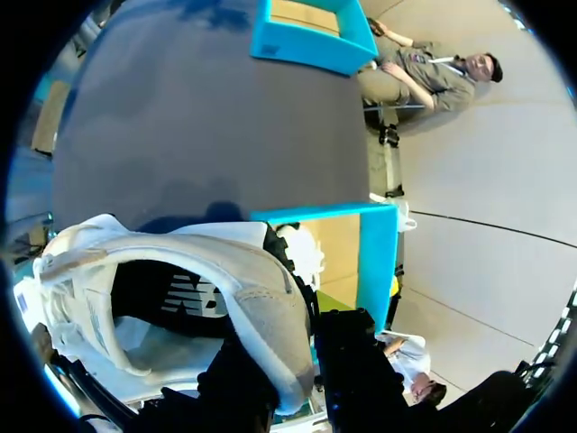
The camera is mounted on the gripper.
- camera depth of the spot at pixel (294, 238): 37.9 centimetres
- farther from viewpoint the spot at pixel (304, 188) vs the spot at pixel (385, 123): the spot at pixel (385, 123)
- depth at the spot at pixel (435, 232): 128.5 centimetres
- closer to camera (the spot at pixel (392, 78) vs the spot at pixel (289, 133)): the spot at pixel (289, 133)
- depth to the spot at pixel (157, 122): 28.6 centimetres
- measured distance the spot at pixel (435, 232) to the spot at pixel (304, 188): 139.1 centimetres
